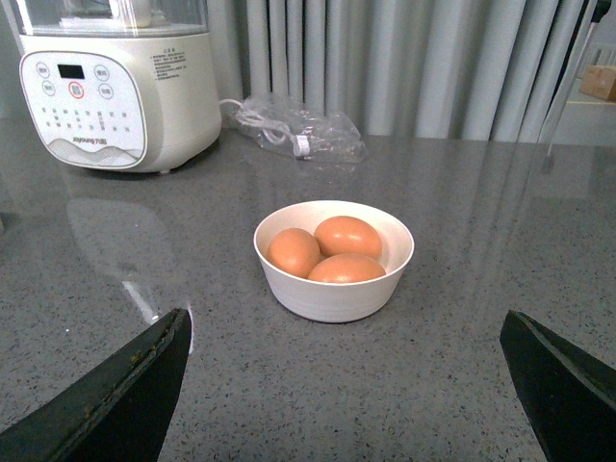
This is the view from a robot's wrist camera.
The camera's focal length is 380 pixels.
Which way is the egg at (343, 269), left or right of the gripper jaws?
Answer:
right
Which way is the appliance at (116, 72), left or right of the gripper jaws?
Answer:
left
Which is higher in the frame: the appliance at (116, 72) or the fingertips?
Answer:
the appliance at (116, 72)
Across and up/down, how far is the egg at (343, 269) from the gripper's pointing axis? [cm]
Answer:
right 1.4 and down 7.7
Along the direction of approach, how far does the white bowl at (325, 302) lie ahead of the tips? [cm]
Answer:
11.8
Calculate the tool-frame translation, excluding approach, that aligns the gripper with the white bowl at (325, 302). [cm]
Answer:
right 0.3 and down 9.2
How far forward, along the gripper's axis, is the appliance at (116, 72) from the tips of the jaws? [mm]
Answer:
360
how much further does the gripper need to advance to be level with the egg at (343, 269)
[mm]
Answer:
134
